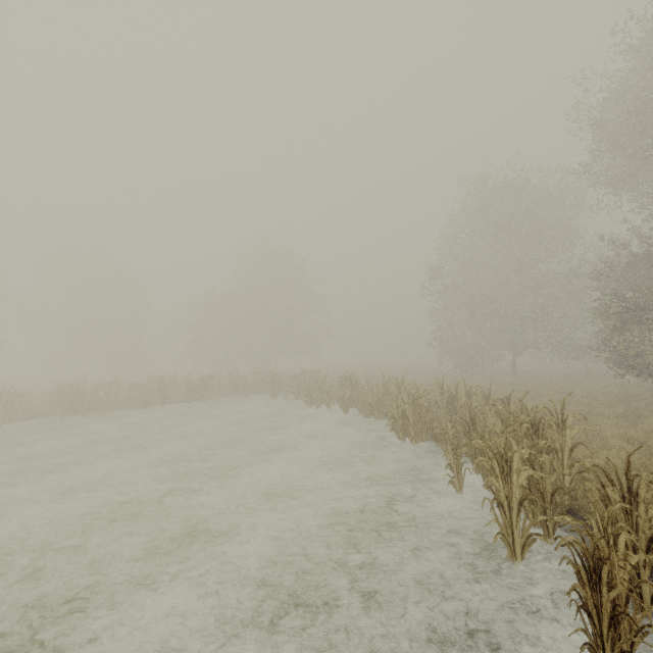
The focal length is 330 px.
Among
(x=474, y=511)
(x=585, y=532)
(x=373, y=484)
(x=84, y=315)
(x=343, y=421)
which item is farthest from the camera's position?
(x=84, y=315)

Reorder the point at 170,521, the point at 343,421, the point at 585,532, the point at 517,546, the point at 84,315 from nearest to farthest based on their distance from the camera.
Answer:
the point at 585,532
the point at 517,546
the point at 170,521
the point at 343,421
the point at 84,315

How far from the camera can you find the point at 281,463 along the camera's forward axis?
34.8 ft

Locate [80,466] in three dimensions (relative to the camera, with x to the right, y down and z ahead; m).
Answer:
(-8.14, 4.63, 10.78)

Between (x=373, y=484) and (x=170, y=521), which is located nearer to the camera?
(x=170, y=521)

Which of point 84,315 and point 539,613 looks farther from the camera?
point 84,315

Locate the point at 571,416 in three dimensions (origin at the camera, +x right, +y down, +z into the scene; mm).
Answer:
(4959, 1825, 6598)

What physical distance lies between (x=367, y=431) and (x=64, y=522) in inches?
384

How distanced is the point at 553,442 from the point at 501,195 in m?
24.2

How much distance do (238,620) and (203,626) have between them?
1.46ft

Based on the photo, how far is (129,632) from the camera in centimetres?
432

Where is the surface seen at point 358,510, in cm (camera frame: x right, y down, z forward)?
(70, 404, 716)

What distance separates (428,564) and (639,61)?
22743mm

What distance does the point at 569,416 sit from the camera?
6.62 meters

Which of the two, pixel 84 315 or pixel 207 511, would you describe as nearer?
pixel 207 511

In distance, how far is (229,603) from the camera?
15.5ft

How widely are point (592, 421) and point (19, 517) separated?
54.9 feet

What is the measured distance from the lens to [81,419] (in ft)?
56.6

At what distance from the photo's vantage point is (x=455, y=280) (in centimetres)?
3231
